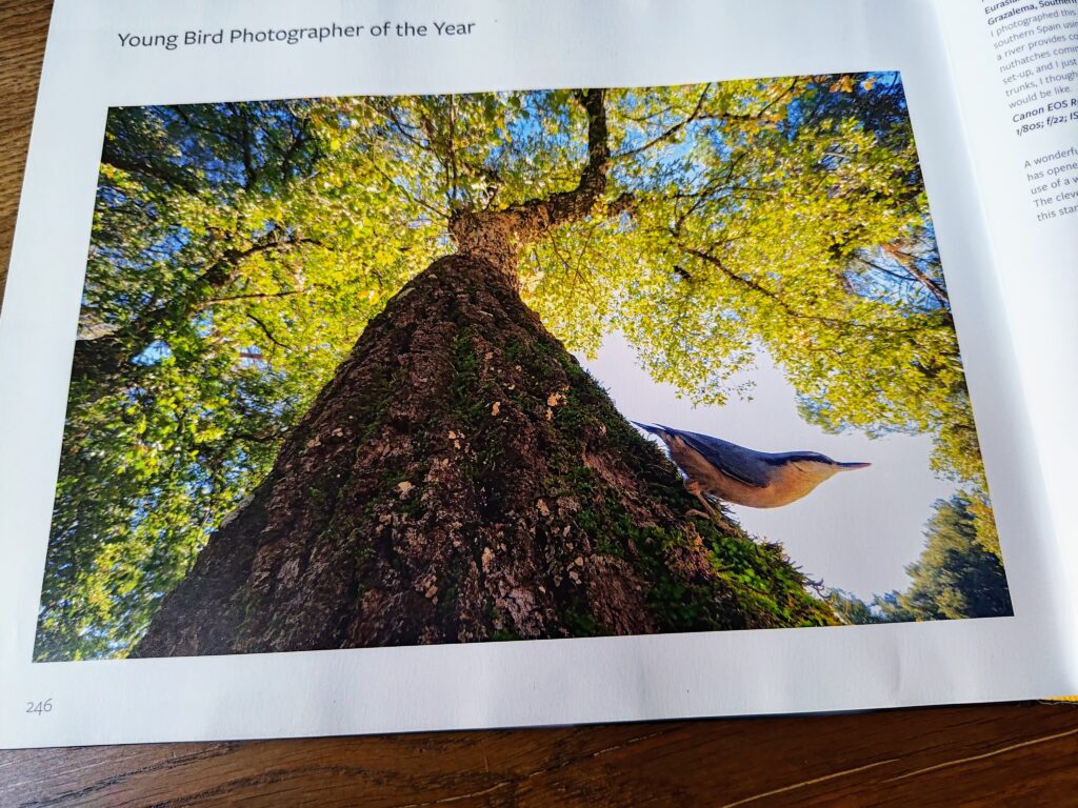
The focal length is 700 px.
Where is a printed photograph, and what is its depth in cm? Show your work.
Position in the image: (510, 374)
Endpoints: (73, 397), (955, 351)
Span in pixels = √((955 - 73)² + (397 - 351)²) = 883 px
Actual span ≈ 24.3 cm
Depth = focal length × actual span / span in pixels = 700 × 24.3 / 883 = 19.3 cm
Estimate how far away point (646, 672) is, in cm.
17.0
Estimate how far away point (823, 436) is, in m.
0.189
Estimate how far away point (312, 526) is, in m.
0.176
